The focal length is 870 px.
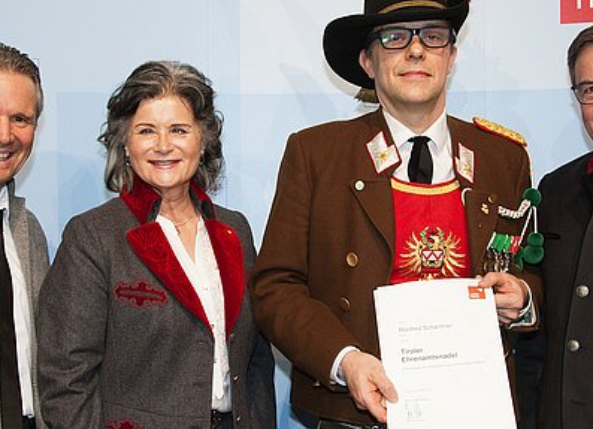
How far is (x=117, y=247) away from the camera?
2359mm

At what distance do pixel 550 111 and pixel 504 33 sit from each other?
0.34 meters

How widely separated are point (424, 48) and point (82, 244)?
106 cm

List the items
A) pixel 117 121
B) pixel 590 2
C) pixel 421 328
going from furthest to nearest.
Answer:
pixel 590 2, pixel 117 121, pixel 421 328

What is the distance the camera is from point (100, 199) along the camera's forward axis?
333 centimetres

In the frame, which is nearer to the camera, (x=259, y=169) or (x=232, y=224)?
(x=232, y=224)

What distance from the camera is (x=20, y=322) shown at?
2.36m

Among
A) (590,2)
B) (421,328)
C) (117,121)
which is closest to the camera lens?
(421,328)

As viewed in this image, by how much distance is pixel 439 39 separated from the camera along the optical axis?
93.7 inches

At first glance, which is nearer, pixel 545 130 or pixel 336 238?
pixel 336 238

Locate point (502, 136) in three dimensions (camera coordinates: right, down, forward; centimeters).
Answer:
(60, -22, 250)

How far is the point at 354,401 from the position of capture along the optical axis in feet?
7.02

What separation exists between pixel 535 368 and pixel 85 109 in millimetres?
1883

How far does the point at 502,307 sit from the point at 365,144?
0.58 meters

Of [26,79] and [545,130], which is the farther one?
[545,130]

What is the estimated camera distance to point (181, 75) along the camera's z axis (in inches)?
98.4

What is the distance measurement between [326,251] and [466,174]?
1.43 ft

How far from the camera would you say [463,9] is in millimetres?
2371

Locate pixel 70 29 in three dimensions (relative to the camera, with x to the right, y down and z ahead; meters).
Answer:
(-0.83, -0.68, 3.27)

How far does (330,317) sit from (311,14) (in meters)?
1.56

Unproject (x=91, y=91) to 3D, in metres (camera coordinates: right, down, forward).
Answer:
(-0.76, -0.46, 3.30)

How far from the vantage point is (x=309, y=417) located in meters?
3.02

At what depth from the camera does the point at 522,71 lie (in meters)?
3.29
